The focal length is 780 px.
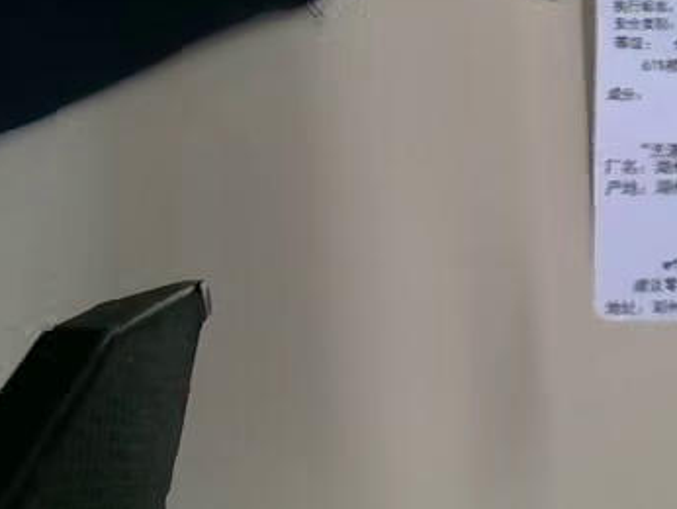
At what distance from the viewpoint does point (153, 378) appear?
8.5 cm

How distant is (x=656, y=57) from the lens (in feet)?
0.604

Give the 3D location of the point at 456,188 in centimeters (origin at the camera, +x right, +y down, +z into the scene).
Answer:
(3.0, -1.6, 19.0)

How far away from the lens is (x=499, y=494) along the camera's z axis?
7.58 inches

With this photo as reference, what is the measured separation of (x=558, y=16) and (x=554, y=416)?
10.0 centimetres

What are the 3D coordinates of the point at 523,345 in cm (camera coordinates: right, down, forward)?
(4.7, 2.3, 19.1)

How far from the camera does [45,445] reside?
2.51 inches

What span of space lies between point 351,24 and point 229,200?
0.172 feet

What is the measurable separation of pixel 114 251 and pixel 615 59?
131mm

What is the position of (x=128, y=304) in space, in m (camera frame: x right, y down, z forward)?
(-0.025, 0.006, 0.094)

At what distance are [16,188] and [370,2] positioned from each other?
0.096m

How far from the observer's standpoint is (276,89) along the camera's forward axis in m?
0.190

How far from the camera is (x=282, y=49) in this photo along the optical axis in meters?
0.190

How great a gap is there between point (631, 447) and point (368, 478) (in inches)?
2.66

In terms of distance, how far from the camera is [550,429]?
19.2cm

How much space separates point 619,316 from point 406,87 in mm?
78

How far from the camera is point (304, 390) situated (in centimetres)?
19.2

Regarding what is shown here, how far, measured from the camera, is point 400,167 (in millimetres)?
190
